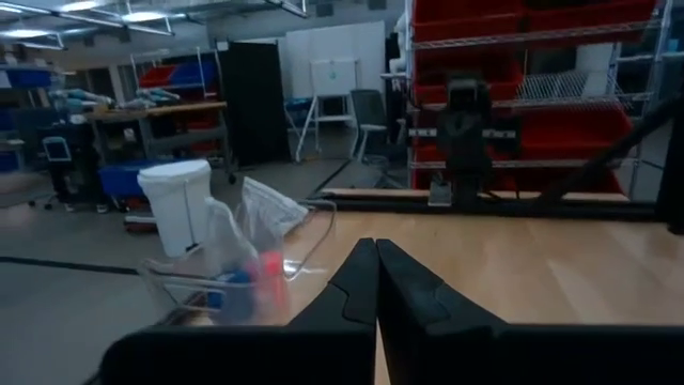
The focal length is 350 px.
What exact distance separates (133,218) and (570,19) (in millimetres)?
3276

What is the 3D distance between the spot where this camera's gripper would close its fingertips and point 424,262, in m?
0.482

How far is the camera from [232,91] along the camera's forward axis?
178.49 inches

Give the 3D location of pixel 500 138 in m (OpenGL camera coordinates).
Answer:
(0.250, 0.092, -0.553)

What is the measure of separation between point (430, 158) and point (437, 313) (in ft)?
6.752

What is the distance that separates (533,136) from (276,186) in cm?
271.9

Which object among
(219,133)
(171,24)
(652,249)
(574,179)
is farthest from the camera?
(171,24)

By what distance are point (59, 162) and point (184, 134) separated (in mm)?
1146

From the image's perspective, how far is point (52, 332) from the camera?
172.5 cm

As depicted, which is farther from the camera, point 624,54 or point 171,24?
point 171,24

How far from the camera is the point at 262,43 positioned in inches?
185.12

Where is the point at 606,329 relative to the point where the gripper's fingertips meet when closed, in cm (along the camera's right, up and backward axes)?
(1.7, 0.5, 7.4)

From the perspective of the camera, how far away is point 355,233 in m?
0.696

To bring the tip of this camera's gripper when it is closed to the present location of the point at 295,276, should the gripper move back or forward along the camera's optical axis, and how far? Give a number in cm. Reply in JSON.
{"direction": "forward", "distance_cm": 43.7}

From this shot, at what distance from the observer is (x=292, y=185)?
3.942 meters

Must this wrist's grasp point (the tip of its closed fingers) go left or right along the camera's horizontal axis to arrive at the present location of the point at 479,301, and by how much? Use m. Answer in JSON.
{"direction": "right", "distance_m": 0.168}

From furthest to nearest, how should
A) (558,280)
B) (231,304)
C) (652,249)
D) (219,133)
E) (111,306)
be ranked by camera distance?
1. (219,133)
2. (111,306)
3. (652,249)
4. (558,280)
5. (231,304)

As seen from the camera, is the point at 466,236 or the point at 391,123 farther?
the point at 391,123

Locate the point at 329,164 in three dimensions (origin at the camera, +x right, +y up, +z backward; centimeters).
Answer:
(-20.7, 44.2, -487.6)

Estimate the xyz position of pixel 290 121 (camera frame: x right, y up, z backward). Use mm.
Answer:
(-839, 1147, -5357)

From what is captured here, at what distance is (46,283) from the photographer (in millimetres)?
2182

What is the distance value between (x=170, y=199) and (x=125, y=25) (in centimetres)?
454.6

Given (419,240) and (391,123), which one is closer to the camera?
(419,240)

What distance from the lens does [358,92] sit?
3362 millimetres

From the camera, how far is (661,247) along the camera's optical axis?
557 mm

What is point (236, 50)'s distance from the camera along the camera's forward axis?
4.519 m

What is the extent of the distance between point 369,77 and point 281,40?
1408 mm
